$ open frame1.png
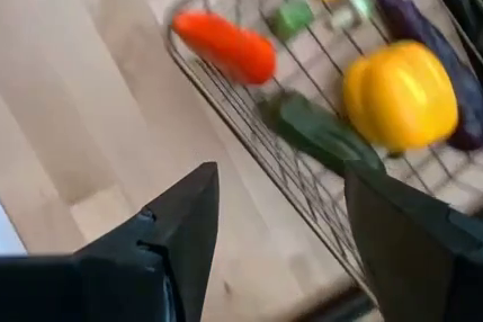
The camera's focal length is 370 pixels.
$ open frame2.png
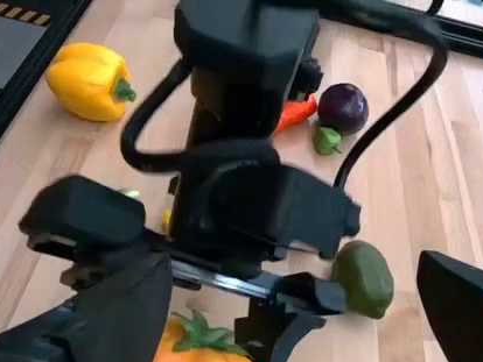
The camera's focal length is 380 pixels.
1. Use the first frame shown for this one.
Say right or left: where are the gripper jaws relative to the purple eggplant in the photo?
Left.
